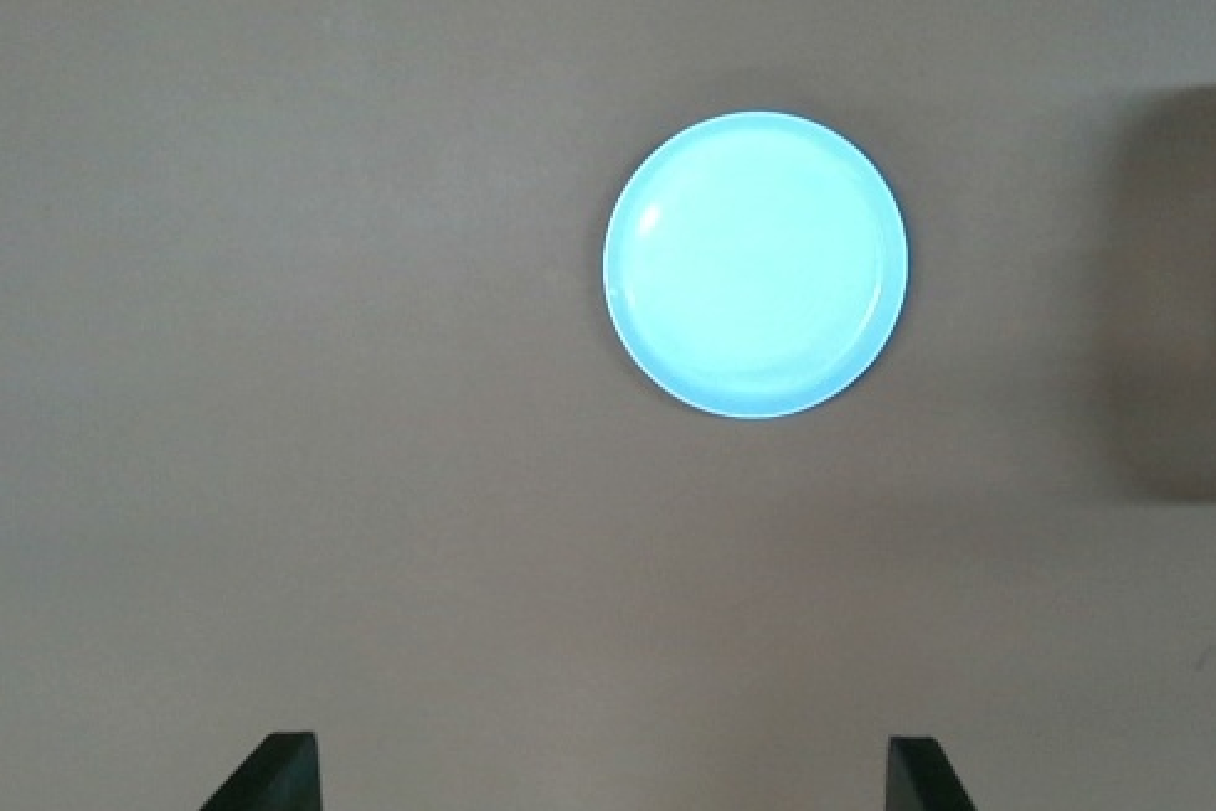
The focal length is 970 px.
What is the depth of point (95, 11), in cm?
59.8
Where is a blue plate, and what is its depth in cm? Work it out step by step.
Position in the image: (758, 249)
Edges: (755, 112), (755, 417)
Span in the image = 417 - 112 = 305 px
Actual span ≈ 18.5 cm
Depth = focal length × actual span / span in the image = 970 × 18.5 / 305 = 58.8 cm
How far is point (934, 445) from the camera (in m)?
0.619
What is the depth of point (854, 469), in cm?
62.4
